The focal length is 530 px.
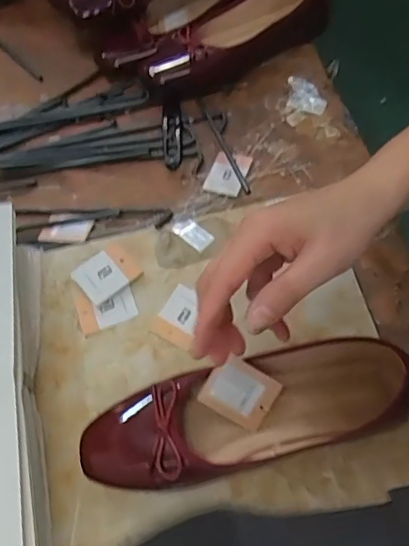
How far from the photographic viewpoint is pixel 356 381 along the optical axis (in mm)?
411

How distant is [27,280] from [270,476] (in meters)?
0.275

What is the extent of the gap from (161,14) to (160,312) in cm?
39.5

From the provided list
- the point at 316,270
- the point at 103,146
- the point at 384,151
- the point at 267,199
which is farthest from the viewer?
the point at 103,146

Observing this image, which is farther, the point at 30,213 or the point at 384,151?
the point at 30,213

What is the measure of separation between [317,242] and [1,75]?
0.535 metres

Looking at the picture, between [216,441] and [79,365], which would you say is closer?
[216,441]

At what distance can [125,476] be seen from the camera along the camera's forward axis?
0.382 m

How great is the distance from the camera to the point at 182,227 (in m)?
0.507

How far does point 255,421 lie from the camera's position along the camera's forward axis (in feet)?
1.318

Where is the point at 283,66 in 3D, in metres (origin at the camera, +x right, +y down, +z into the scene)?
(0.092, -0.241, 0.621)

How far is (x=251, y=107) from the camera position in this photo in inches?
23.18

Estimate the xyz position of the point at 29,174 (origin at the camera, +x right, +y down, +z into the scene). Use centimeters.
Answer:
(-18.5, -10.4, 56.6)

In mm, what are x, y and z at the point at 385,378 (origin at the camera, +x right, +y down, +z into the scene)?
(141, 81, 409)

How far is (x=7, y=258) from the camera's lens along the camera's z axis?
0.440 metres

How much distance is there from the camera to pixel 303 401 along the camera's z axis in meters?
0.410

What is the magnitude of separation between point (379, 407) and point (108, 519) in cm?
22.2

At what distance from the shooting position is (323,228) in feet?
1.017

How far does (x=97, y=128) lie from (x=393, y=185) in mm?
361

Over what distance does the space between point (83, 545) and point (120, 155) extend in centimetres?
36.9

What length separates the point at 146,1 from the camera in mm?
613

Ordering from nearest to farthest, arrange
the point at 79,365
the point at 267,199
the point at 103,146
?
the point at 79,365
the point at 267,199
the point at 103,146

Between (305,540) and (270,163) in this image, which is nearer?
(305,540)
